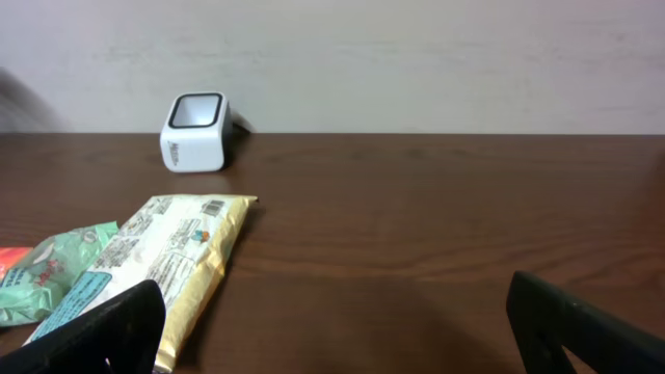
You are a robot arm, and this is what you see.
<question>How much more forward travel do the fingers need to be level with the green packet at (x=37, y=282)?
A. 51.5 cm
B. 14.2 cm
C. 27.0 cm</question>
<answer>B. 14.2 cm</answer>
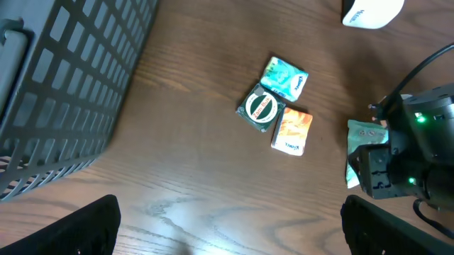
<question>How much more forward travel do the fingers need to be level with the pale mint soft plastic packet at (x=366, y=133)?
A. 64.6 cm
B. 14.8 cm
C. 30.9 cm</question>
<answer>C. 30.9 cm</answer>
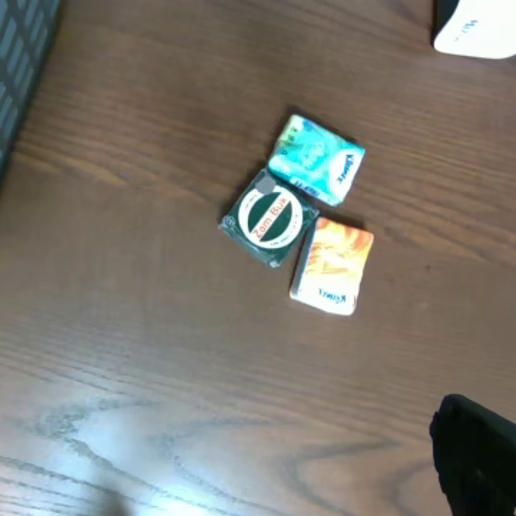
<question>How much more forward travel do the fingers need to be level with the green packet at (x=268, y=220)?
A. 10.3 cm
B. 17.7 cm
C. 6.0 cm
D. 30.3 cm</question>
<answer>D. 30.3 cm</answer>
